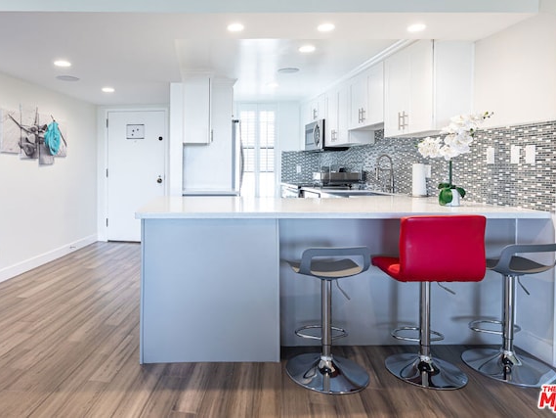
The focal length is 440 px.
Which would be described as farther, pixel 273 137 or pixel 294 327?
pixel 273 137

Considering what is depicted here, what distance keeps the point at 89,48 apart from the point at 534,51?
9.95 feet

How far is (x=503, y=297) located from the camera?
8.04 ft

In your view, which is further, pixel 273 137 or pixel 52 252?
pixel 273 137

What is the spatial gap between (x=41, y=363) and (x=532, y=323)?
292 centimetres

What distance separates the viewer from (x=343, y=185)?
5.76 m

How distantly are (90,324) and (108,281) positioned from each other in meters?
1.24

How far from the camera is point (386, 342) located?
9.27ft

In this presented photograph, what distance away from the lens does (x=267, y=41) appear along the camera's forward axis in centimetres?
373

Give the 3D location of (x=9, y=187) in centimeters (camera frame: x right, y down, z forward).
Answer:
(-275, -22, 445)

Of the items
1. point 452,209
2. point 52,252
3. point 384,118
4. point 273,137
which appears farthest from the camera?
point 273,137

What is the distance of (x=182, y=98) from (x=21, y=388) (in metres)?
3.37

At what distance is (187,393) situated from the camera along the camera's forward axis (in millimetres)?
2182

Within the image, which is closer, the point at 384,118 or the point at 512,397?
the point at 512,397

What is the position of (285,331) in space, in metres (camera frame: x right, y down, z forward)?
(0.05, 0.78, 2.80)

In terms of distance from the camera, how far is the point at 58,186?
5439 mm

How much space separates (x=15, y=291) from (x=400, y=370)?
3.46m

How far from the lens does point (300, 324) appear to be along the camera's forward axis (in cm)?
279

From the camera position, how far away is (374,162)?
17.0 ft

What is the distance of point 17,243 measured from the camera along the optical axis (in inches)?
181

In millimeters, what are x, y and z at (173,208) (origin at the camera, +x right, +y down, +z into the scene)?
(-610, -6, 2553)

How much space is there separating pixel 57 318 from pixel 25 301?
0.65 m

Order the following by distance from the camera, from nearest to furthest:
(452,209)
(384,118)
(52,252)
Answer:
(452,209), (384,118), (52,252)
